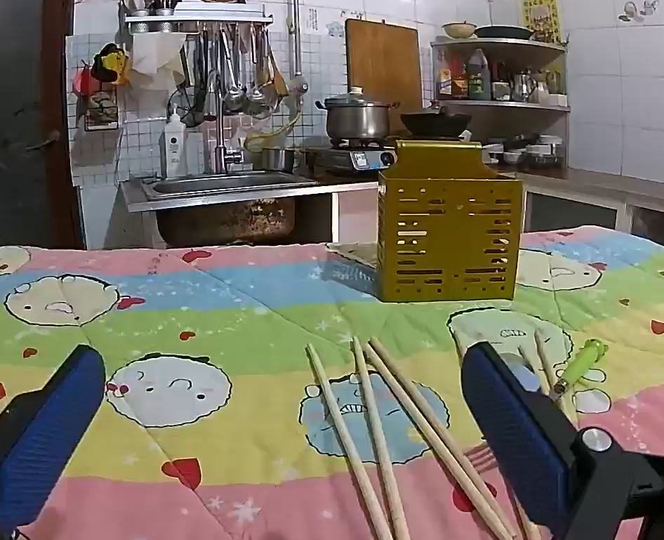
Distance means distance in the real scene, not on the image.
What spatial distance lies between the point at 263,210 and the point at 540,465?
50.17 inches

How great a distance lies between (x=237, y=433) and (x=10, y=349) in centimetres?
22.3

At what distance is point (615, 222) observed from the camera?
1.351 m

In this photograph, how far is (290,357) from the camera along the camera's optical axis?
343 mm

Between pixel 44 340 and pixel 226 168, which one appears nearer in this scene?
pixel 44 340

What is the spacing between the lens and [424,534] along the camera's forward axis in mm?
178

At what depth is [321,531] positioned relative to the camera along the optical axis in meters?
0.183

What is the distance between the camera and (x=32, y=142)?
1315 mm

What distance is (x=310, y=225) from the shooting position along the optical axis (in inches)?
56.01

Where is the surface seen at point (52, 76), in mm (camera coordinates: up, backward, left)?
(713, -1262, 1040)

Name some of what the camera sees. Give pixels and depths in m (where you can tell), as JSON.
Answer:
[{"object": "pastel cartoon quilt", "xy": [153, 314], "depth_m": 0.398}, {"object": "yellow slotted utensil holder", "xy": [447, 232], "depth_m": 0.436}, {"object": "sink", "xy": [225, 185]}]

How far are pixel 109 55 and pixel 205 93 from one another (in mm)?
410

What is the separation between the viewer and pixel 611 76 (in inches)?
65.68

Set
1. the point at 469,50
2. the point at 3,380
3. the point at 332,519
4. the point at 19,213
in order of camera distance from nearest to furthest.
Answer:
the point at 332,519 → the point at 3,380 → the point at 19,213 → the point at 469,50

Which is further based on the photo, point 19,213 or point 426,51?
point 426,51

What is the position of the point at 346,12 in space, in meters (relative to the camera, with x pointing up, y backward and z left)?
(1.187, -1.766, -0.095)

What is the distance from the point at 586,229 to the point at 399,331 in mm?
499

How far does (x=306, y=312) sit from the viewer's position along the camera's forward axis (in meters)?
0.422
